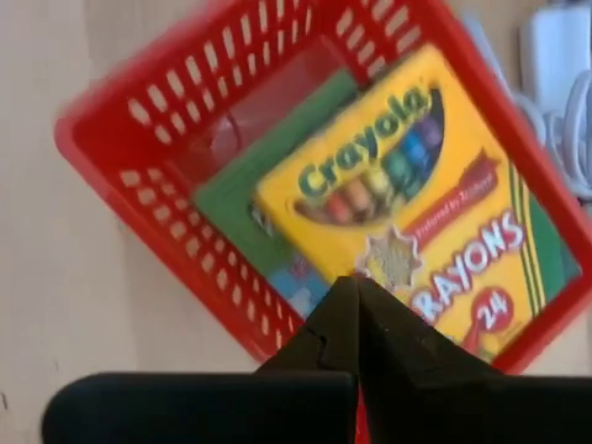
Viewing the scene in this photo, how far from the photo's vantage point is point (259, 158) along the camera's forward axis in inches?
5.87

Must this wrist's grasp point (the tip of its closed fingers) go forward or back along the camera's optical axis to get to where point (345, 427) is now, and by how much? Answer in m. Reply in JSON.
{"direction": "back", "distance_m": 0.071}

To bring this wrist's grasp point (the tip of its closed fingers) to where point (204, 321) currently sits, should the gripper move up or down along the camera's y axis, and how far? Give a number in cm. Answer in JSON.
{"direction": "down", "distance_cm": 2.3}

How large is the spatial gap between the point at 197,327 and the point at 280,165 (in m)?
0.090

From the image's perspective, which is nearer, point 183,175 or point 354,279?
point 354,279

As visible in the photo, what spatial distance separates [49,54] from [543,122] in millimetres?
206

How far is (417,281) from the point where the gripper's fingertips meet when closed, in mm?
24

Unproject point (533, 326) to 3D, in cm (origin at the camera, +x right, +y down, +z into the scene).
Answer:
(7.9, 3.5, 12.6)

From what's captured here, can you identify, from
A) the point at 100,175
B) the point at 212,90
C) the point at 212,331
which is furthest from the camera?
the point at 212,331

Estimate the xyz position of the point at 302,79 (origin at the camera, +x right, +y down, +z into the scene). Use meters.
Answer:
(0.003, -0.059, 0.167)

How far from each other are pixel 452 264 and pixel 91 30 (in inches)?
6.25

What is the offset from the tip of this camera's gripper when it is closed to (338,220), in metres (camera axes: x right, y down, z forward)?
(-0.005, -0.020, 0.010)

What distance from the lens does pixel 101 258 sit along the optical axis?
0.165m

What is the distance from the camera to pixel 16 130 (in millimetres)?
158

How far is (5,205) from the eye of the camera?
159 millimetres

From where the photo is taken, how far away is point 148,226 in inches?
4.38

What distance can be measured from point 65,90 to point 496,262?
169 millimetres

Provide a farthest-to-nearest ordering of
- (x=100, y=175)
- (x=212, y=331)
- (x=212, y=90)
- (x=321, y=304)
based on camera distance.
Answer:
(x=212, y=331), (x=212, y=90), (x=100, y=175), (x=321, y=304)

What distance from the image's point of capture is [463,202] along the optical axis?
0.122m

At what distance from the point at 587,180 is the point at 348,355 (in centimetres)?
17.0

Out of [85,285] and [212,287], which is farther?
[85,285]

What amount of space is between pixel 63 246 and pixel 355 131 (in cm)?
12.3

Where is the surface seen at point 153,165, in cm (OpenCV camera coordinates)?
(-5.3, -2.1, 15.2)

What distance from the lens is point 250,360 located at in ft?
0.577

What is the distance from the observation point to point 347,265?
11.9 cm

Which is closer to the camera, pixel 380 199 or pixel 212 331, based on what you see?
pixel 380 199

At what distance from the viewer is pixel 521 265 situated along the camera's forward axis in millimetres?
126
